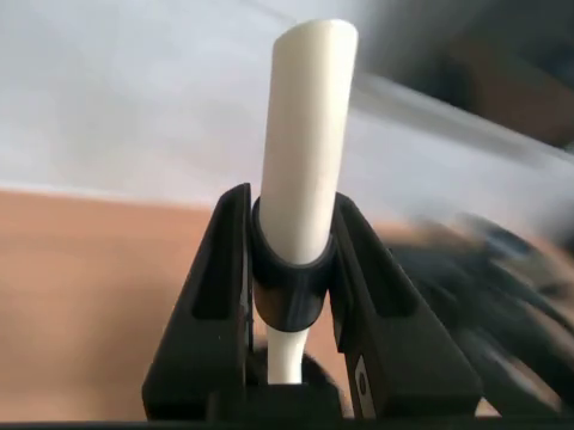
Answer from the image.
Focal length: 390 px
Measured from the camera, the spot at (185, 48) is 58.7 centimeters away.
The range from the camera to the spot at (423, 191) is 117.6 centimeters.
Of the spot at (554, 244) and the spot at (130, 234), the lower depth value goes to the spot at (130, 234).
Measured from the camera, the spot at (120, 210) sits behind the spot at (91, 298) by 16.3 centimeters.
